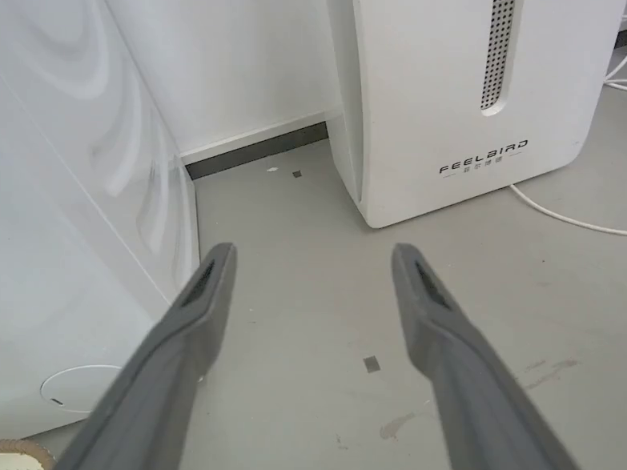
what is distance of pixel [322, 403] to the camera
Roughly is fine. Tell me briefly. In camera coordinates, pixel [322, 403] has a depth of 0.49 metres.
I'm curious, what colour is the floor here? Plain grey
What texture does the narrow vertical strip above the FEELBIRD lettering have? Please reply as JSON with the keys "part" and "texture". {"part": "vertical strip", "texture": "perforated with many small holes"}
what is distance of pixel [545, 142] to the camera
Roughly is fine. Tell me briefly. Pixel [545, 142] has a depth from the camera of 0.61 metres.
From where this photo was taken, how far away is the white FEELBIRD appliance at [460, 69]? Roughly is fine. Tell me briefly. The camera sees the white FEELBIRD appliance at [460, 69] at a depth of 0.47 metres.
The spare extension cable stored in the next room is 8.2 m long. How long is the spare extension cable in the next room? The spare extension cable is 8.2 m long.
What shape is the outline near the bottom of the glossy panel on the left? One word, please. Oval
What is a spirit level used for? A spirit level is used to check whether a surface is perfectly horizontal or vertical.
